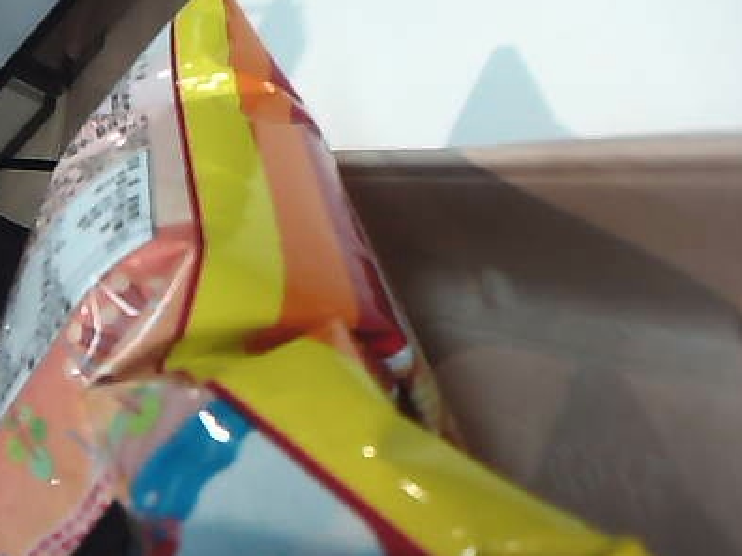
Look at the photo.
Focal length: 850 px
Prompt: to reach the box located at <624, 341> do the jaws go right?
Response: yep

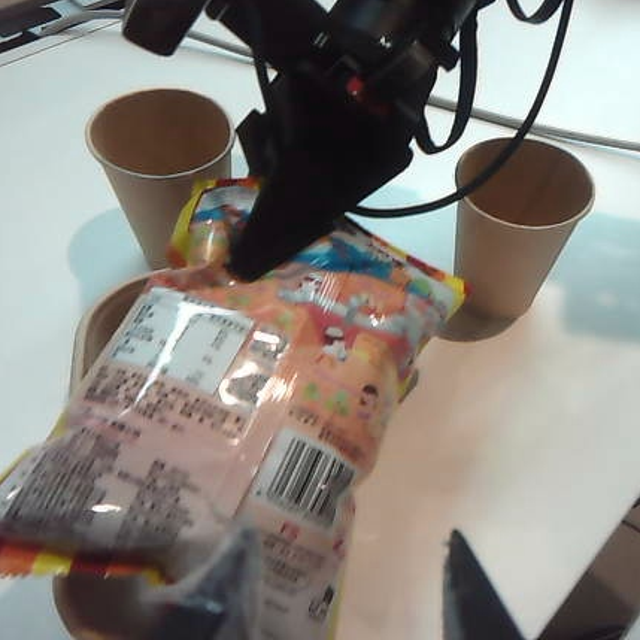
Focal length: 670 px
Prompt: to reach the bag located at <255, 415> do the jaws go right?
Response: nope

